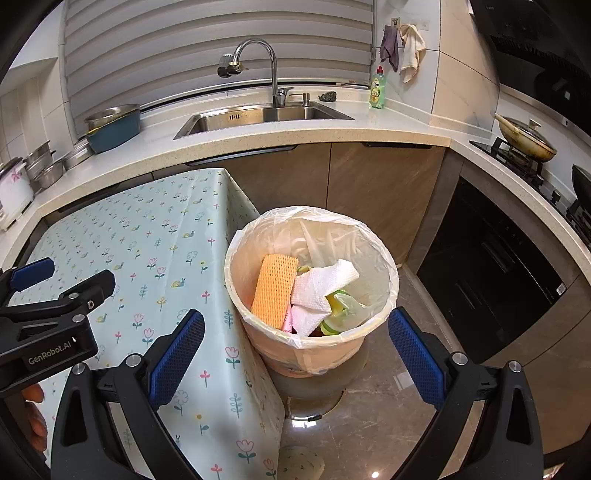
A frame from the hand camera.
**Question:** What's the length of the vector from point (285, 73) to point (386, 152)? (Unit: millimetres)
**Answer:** Somewhere around 690 mm.

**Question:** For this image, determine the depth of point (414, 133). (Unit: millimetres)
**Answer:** I'd say 616 mm.

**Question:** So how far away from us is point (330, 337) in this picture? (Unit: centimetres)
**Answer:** Around 23.5 cm.

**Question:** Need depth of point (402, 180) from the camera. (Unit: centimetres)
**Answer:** It's roughly 76.4 cm from the lens.

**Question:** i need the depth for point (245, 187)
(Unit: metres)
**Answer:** Estimated at 0.630 m.

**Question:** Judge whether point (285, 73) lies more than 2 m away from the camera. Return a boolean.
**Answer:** false

